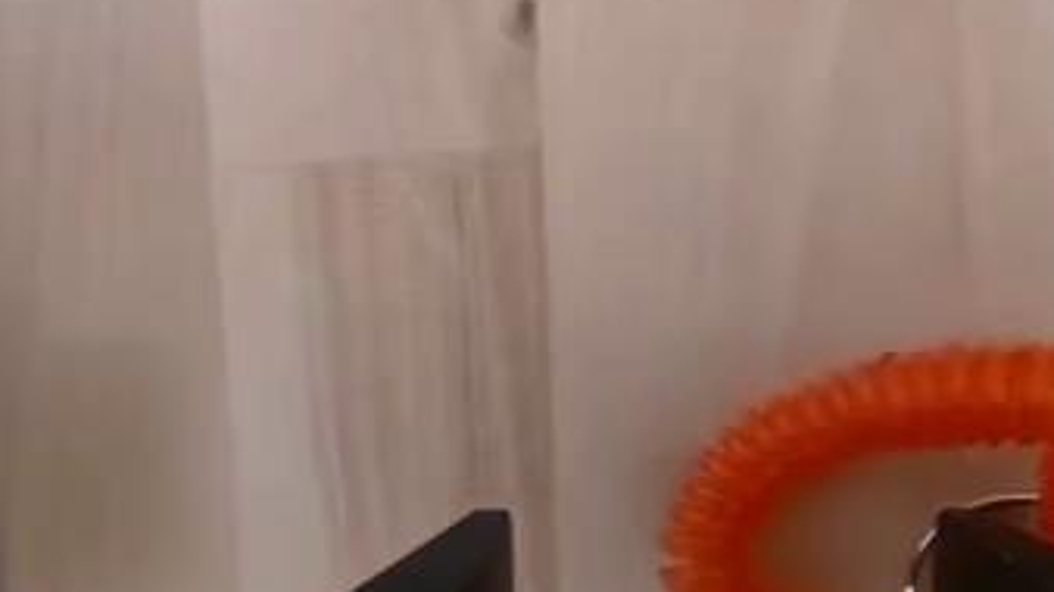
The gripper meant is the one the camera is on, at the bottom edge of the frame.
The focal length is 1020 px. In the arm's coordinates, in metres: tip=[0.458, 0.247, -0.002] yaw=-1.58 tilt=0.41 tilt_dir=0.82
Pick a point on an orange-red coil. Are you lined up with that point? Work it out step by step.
Orange-red coil: pixel (955, 394)
Where the gripper would land: (741, 555)
Gap right in the image: about 0.021 m
Gap up in the image: about 0.019 m
Image right, in the arm's axes = (cos(yaw), sin(yaw)) = (cos(-1.58), sin(-1.58)) = (-0.009, -1.000)
Image up, in the arm's axes = (-sin(yaw), cos(yaw)) = (1.000, -0.009)
Move = gap right * image right + gap up * image up = 0.021 * (-0.009, -1.000) + 0.019 * (1.000, -0.009) = (0.019, -0.021) m
New position = tip + move = (0.458, 0.247) + (0.019, -0.021) = (0.477, 0.226) m
Distance to move = sqrt(0.019^2 + (-0.021)^2) = 0.028 m
Lined up (within 0.02 m)? 0.028 >= 0.02, so no
